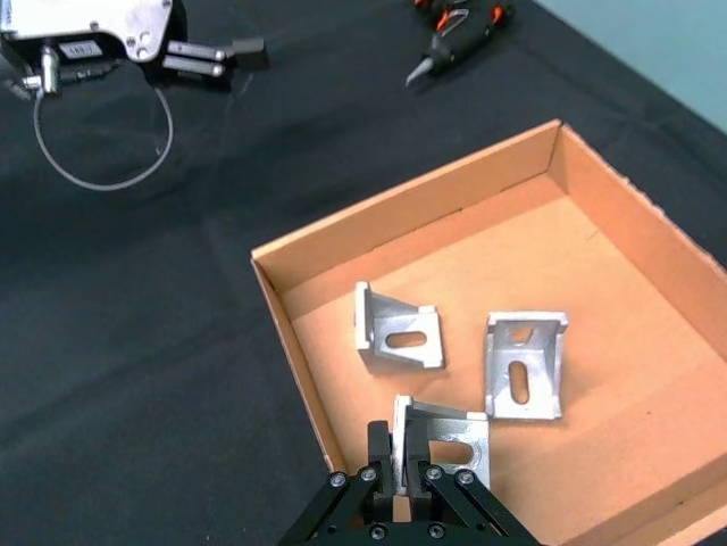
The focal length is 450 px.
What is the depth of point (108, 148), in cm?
36.9
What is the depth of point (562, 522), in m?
0.20
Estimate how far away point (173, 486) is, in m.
0.23
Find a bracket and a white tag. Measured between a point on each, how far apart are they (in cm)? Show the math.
Bracket: at (524, 338), depth ~ 22.5 cm
White tag: at (74, 50), depth ~ 26.2 cm
Difference in the image plane ~ 30.1 cm
Depth difference = 26.2 - 22.5 = 3.7 cm
Total distance = sqrt(difference in the image plane**2 + depth difference**2) = sqrt(30.1**2 + 3.7**2) = 30.3 cm
